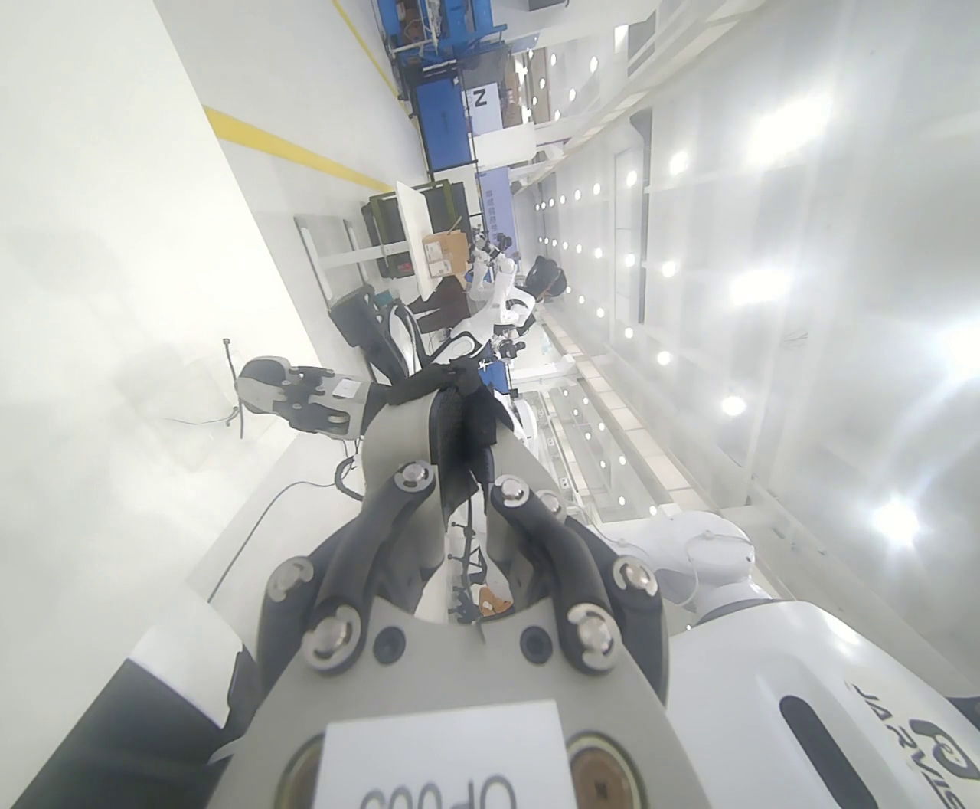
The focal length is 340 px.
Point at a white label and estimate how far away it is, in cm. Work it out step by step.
Pixel: (494, 757)
Endpoints: (323, 754), (566, 754)
Size in pixels = 566 − 323 = 243 px
Physical size ≈ 3.3 cm
Depth = focal length × physical size / size in pixels = 340 × 3.3 / 243 = 4.6 cm
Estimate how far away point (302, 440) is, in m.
1.628
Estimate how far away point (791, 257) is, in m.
3.513
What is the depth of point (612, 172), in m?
6.069
